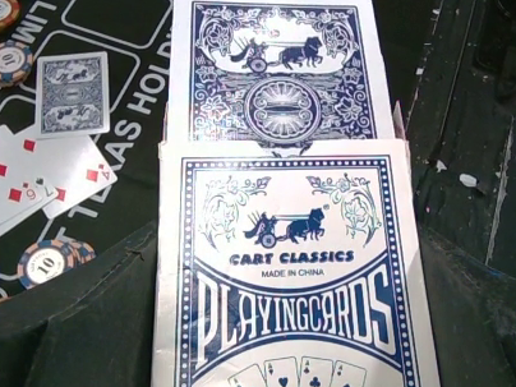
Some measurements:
**Looking at the card seen at [73, 82], how wide is it?**
approximately 2.4 in

**depth of the blue-and-white playing-card box seen at [295, 363]**
approximately 4.3 in

**Camera-to-card seen at [73, 82] range?**
approximately 18.1 in

